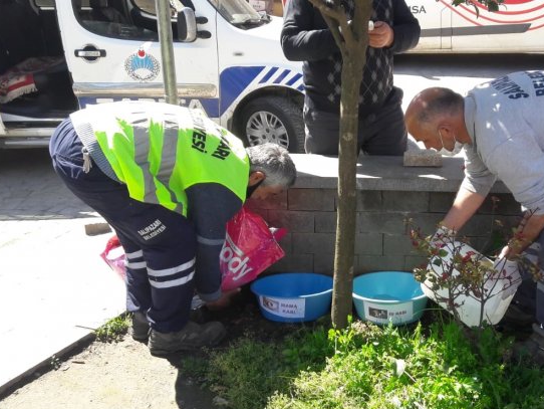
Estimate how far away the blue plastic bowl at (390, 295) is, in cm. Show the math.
Edges: (352, 297), (426, 297)
True size ≈ 38.1 cm
Size in pixels = 426 − 352 = 74 px
Focal length ≈ 770 px
Depth = focal length × true size / size in pixels = 770 × 38.1 / 74 = 396.4 cm
